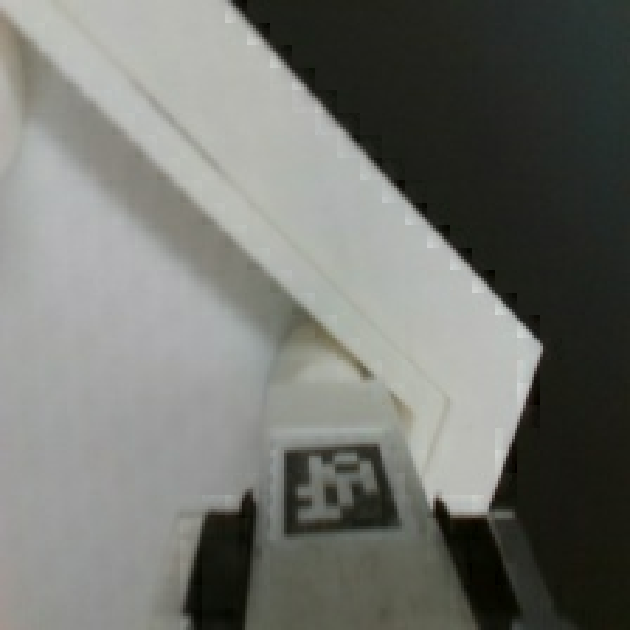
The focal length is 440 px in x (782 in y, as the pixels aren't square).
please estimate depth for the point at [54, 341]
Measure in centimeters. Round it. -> 14 centimeters.
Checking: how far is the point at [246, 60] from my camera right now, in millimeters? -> 110 millimeters.
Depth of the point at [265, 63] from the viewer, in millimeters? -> 111 millimeters.
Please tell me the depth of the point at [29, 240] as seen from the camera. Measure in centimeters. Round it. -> 13 centimeters.
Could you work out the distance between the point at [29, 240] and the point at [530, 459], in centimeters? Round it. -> 17 centimeters.
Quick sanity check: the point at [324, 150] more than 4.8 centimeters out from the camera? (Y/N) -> Y.
